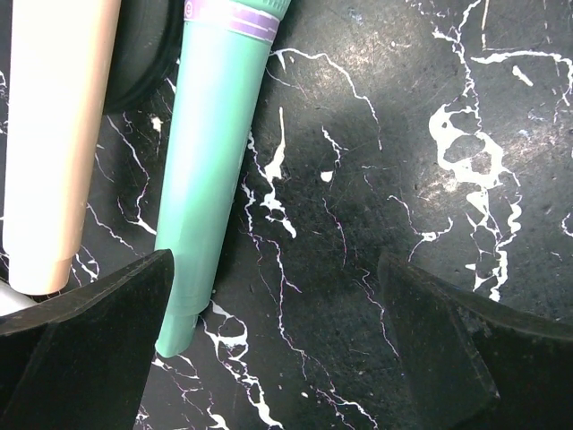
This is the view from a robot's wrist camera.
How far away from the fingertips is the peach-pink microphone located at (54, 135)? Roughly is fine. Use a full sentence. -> Measured at the fingertips, my distance to the peach-pink microphone located at (54, 135) is 0.10 m.
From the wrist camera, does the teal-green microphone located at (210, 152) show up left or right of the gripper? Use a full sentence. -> The teal-green microphone located at (210, 152) is positioned to the gripper's left.
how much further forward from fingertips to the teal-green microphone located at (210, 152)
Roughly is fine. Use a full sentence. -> Looking down the gripper's axis, the fingertips are behind the teal-green microphone located at (210, 152) by 0.03 m.
